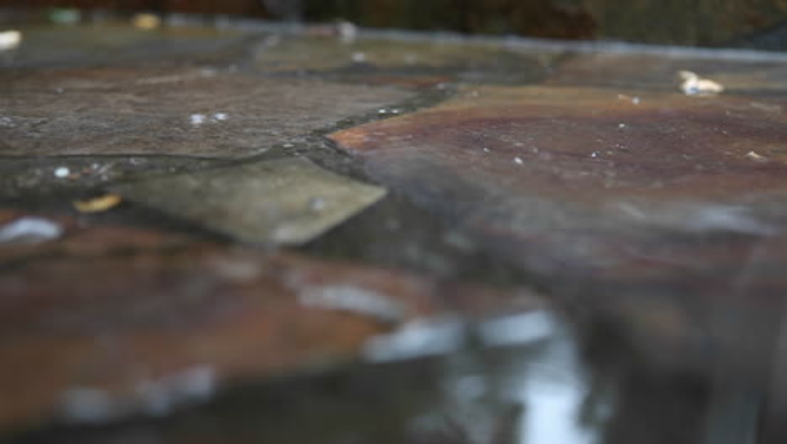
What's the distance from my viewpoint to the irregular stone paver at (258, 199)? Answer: I'd estimate 52.5 centimeters.
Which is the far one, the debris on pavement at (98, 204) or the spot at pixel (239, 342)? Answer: The debris on pavement at (98, 204), I'd say.
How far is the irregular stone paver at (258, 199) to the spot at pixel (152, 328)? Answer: ~13.3 centimeters
